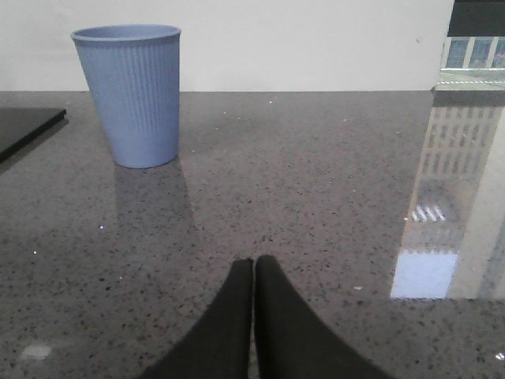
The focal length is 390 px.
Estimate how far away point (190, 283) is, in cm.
20.7
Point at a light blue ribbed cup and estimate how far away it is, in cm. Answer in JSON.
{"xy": [129, 61], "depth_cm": 27.6}
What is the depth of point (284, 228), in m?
0.253
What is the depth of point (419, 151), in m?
0.365
